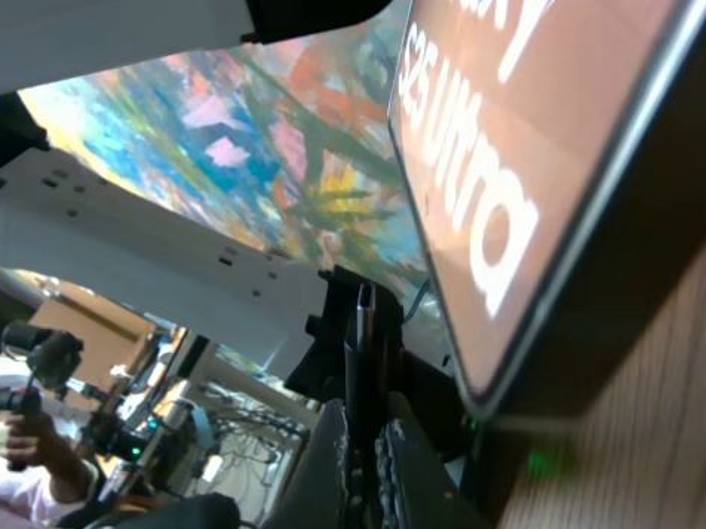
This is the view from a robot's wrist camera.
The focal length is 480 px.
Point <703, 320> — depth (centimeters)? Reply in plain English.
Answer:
The distance between the lens and point <703, 320> is 27.8 centimeters.
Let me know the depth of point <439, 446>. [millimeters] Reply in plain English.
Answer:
Point <439, 446> is at a depth of 337 millimeters.
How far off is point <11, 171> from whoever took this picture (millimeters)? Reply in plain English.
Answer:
Point <11, 171> appears at a camera distance of 253 millimeters.
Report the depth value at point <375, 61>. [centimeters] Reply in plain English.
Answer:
The range from the camera to point <375, 61> is 82.5 centimeters.
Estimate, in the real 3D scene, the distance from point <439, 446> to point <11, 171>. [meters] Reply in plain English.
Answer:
The actual distance between point <439, 446> and point <11, 171> is close to 0.312 meters.
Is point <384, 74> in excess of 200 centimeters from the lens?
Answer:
no
